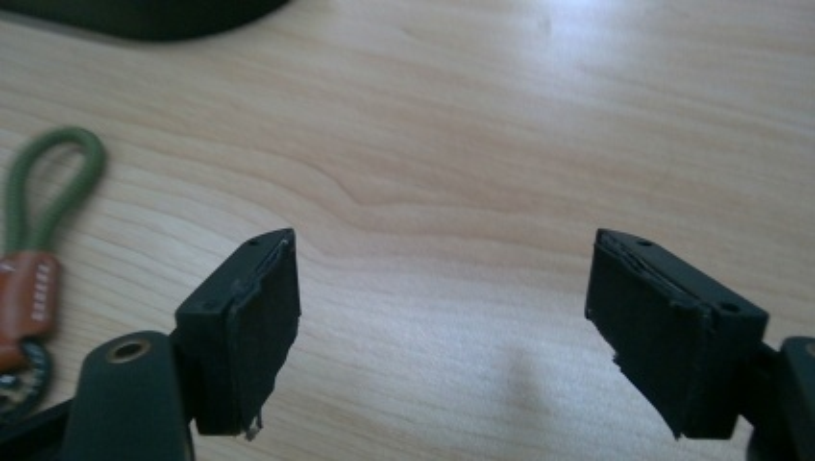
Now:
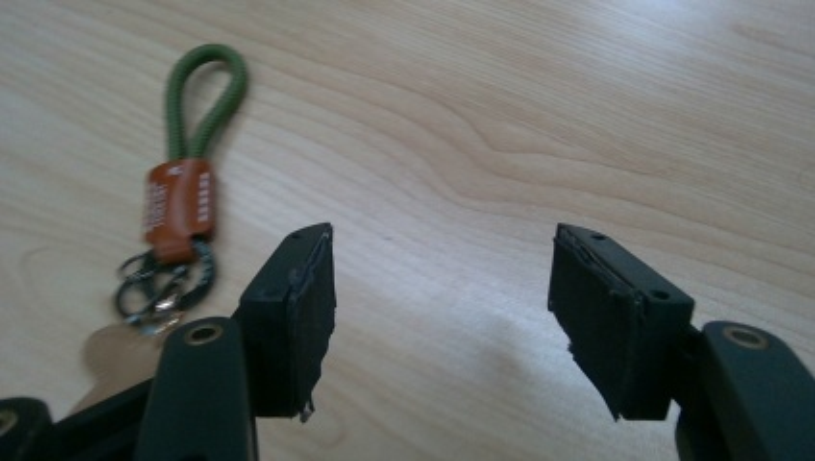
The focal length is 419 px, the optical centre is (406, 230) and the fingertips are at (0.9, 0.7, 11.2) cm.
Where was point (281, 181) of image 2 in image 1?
[136, 262]
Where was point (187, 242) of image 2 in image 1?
[16, 347]
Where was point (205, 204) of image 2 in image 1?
[41, 299]
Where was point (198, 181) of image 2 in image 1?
[36, 273]
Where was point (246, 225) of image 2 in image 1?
[95, 316]
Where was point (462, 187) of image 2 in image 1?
[327, 246]
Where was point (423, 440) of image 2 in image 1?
out of view
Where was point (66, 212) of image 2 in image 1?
out of view
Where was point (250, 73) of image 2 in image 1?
[109, 152]
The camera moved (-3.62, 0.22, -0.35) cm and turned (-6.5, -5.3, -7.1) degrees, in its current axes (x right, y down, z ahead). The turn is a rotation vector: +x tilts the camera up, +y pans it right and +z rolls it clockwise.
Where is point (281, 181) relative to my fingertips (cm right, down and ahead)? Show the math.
Match in image 1: (136, 262)
Lens distortion: small
Without the rotation = (136, 262) rotated by (6.5, 5.3, 7.1) degrees = (188, 184)
Disparity in x = 188 - 281 = -93 px
Pixels from centre = 188 - 406 = -218 px
Depth = (focal length · move right - pixels from centre · move ahead) / disparity = (419 · (-3.62) - (-218) · (-0.35)) / (-93) = (-1516.78 - 76.3) / (-93) = -1593.08 / (-93) = 17.1 cm
Right of the camera = (x - centre x) · depth / focal length = (281 - 406) · 17.1 / 419 = -5.1 cm
Down from the camera = (y - centre y) · depth / focal length = (181 - 230) · 17.1 / 419 = -2.0 cm
Offset = (right, down, depth) - fingertips = (-5.1, -2.0, 17.1) - (0.9, 0.7, 11.2) = (-6.0, -2.7, 5.9) cm
Would closing now pinch that exact spot? no
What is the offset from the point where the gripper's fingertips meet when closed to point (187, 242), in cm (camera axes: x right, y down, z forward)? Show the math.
Match in image 1: (16, 347)
Lens distortion: small
Without the rotation = (16, 347) rotated by (6.5, 5.3, 7.1) degrees = (81, 249)
Disparity in x = 81 - 187 = -106 px
Pixels from centre = 81 - 406 = -325 px
Depth = (focal length · move right - pixels from centre · move ahead) / disparity = (419 · (-3.62) - (-325) · (-0.35)) / (-106) = (-1516.78 - 113.75) / (-106) = -1630.53 / (-106) = 15.4 cm
Right of the camera = (x - centre x) · depth / focal length = (187 - 406) · 15.4 / 419 = -8.0 cm
Down from the camera = (y - centre y) · depth / focal length = (242 - 230) · 15.4 / 419 = 0.4 cm
Offset = (right, down, depth) - fingertips = (-8.0, 0.4, 15.4) - (0.9, 0.7, 11.2) = (-8.9, -0.3, 4.2) cm
Would closing now pinch that exact spot? no
